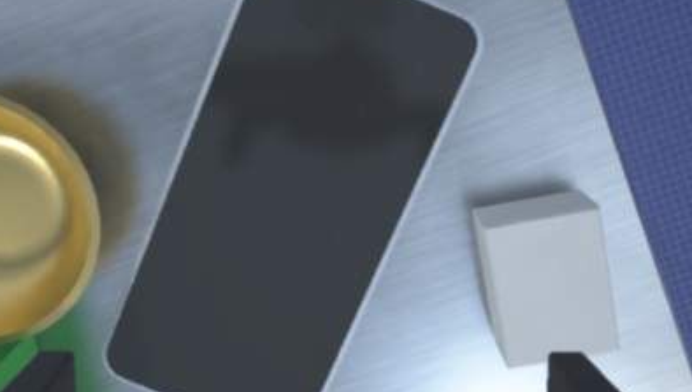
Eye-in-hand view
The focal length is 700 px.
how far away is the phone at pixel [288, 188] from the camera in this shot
Roughly 22.2cm

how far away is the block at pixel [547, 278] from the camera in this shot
Roughly 21.8cm

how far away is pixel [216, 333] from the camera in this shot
Roughly 23.5cm

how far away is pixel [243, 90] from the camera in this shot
Roughly 21.3cm

